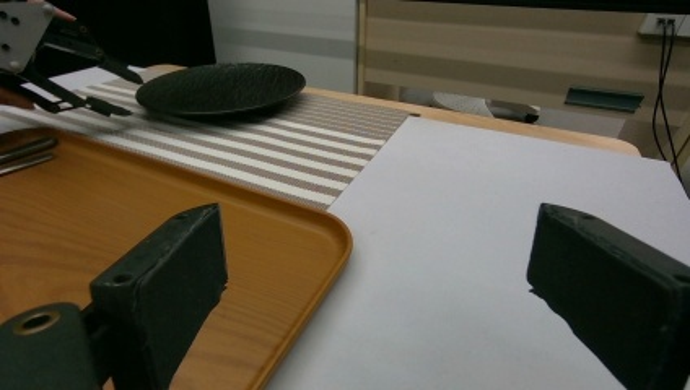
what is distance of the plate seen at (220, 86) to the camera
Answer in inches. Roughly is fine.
Estimated at 19in.
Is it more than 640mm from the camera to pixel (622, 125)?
Yep
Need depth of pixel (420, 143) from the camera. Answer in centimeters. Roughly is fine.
Maybe 36cm.
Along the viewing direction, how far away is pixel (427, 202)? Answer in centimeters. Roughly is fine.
28cm or so.
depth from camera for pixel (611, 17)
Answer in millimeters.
Its depth is about 1075mm.
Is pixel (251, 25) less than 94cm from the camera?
Nope
